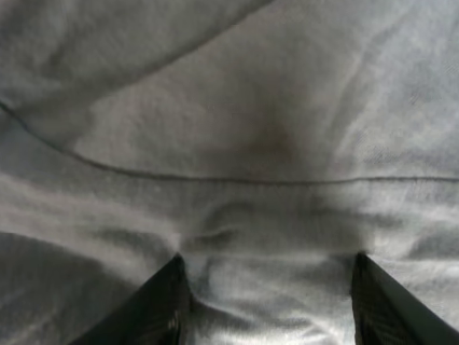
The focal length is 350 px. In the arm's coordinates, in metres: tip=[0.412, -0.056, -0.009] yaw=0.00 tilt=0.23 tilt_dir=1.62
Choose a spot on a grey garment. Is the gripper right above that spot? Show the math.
Grey garment: pixel (265, 114)
Spot straight below the gripper: (269, 267)
Error right in the picture ≈ -0.001 m
Error up in the picture ≈ 0.044 m
Picture right, in the arm's axes = (cos(yaw), sin(yaw)) = (cos(0.00), sin(0.00)) = (1.000, 0.000)
Picture up, in the arm's axes = (-sin(yaw), cos(yaw)) = (0.000, 1.000)
Move = error right × picture right + error up × picture up = -0.001 × (1.000, 0.000) + 0.044 × (0.000, 1.000) = (-0.001, 0.044) m
Target = tip + move = (0.412, -0.056) + (-0.001, 0.044) = (0.411, -0.012) m
Length of the move = √((-0.001)² + 0.044²) = 0.044 m
Lined up (within 0.02 m)? 0.044 ≥ 0.02, so no
